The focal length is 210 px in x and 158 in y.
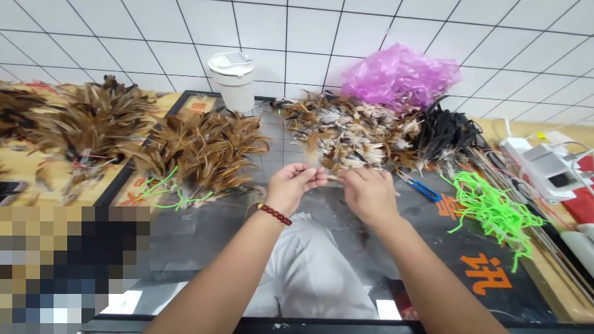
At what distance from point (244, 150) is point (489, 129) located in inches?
27.12

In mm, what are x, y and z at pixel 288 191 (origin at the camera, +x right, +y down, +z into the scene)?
(-12, 48, 331)

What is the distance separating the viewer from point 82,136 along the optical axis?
0.402m

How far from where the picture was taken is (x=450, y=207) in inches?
16.34

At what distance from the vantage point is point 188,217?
114.3 cm

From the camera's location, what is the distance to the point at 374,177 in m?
0.336

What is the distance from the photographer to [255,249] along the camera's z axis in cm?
30.4

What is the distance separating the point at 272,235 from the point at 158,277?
169 mm

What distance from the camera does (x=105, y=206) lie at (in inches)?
14.80

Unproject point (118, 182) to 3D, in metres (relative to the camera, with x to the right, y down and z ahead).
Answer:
(-0.318, 0.034, 0.397)

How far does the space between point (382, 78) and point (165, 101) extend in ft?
1.731

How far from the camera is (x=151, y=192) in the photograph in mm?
392

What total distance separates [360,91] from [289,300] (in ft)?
1.850

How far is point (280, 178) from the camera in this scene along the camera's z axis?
35.4 centimetres

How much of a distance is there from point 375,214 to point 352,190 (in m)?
0.055

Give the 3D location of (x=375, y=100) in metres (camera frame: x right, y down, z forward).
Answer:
(0.166, -0.187, 0.435)

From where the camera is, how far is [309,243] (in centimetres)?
46.0

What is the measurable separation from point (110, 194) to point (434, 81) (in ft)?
2.341
